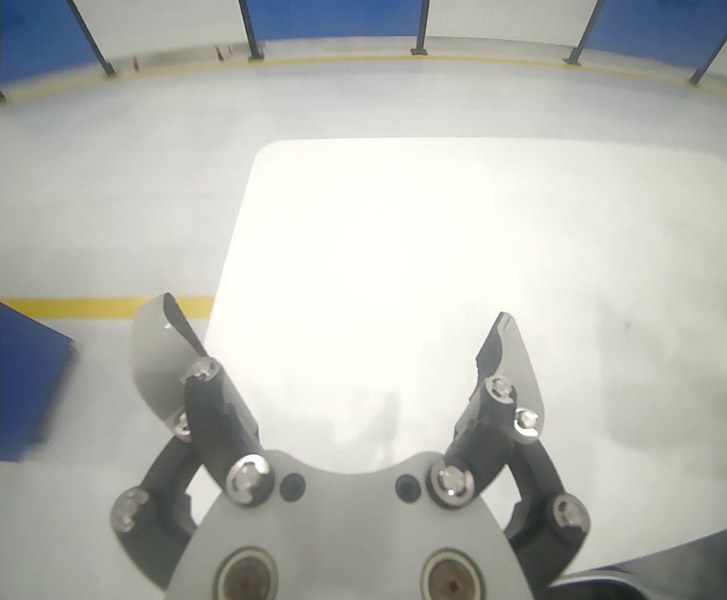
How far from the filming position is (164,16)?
1092mm

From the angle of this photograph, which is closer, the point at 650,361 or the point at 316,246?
the point at 650,361

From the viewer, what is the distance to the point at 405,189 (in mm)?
425

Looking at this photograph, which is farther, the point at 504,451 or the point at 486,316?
the point at 486,316

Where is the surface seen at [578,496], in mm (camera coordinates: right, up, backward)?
(174, -152, -194)

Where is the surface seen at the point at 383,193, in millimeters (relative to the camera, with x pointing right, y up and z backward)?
(48, 168, -428)

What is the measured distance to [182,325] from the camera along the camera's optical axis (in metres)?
0.09

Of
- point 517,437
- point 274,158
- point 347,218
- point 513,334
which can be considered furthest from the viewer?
point 274,158

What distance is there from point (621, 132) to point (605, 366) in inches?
20.49

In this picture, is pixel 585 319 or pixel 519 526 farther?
pixel 585 319

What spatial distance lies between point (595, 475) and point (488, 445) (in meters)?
0.23

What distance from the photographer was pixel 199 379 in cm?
7.9

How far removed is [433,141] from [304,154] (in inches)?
9.67

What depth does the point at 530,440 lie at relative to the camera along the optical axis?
76mm

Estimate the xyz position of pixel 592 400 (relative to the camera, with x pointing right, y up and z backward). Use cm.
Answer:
(21.1, -8.9, -22.9)

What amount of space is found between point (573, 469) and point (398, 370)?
16.0 cm

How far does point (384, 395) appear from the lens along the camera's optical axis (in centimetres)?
26.0

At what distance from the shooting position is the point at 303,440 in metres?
0.25

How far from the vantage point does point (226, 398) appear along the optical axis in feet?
0.26

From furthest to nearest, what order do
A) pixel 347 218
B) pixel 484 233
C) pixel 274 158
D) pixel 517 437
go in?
pixel 274 158 > pixel 347 218 > pixel 484 233 > pixel 517 437

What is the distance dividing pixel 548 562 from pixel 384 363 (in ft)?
0.73

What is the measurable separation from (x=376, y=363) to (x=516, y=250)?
0.22 meters

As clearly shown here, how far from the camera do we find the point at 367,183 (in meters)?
0.45
